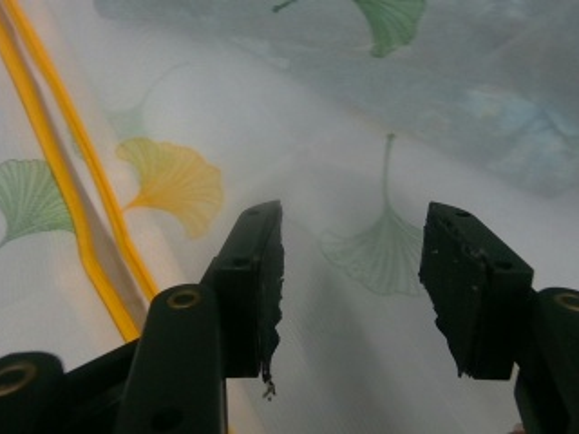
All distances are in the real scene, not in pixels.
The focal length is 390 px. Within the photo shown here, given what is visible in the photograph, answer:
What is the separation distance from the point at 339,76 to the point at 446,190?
0.069 m

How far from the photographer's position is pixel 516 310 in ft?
0.230

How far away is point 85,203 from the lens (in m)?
0.154

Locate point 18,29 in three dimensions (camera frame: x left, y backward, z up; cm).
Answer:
(11.9, -18.1, 8.3)

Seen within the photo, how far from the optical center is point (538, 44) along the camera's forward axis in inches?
6.35

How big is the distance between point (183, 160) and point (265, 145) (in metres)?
0.034

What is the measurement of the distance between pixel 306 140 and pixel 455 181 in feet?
0.217

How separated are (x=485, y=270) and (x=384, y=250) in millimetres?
82

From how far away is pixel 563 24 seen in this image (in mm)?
159

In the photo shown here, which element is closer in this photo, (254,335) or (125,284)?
(254,335)

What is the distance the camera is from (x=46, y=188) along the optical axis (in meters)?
0.156

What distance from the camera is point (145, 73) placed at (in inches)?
6.94

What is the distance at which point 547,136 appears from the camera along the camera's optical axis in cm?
16.5

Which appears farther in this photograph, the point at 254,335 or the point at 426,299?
the point at 426,299

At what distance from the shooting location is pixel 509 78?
0.539 feet

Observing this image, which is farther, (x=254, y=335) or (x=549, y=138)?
(x=549, y=138)

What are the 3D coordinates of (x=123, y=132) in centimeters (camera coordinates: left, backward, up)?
(6.8, -16.6, 3.5)

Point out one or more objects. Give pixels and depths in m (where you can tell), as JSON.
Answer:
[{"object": "mesh", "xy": [357, 252]}, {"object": "zipper", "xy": [66, 170], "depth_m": 0.158}]
